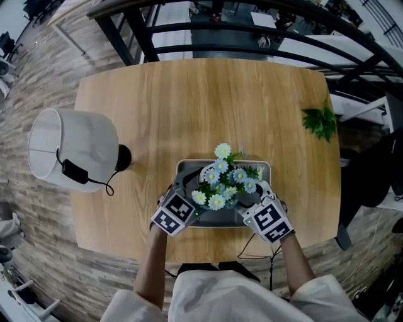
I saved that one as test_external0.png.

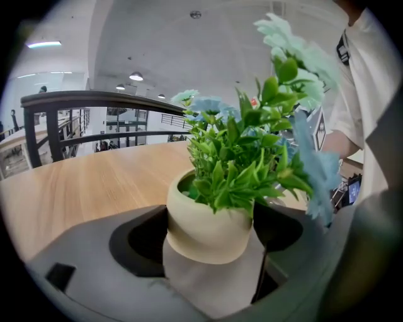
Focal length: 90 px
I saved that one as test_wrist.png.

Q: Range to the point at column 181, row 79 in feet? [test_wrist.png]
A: About 13.2 feet.
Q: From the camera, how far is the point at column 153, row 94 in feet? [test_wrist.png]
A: About 16.2 feet.
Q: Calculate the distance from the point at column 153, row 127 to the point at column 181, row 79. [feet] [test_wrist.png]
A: About 13.0 feet.
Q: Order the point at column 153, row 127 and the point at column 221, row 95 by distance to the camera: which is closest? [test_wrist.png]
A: The point at column 221, row 95.
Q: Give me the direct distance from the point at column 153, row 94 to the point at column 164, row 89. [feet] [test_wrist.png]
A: About 2.8 feet.
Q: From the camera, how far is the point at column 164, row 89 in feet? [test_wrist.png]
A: About 15.6 feet.
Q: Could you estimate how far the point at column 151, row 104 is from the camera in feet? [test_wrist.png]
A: About 1.7 feet.
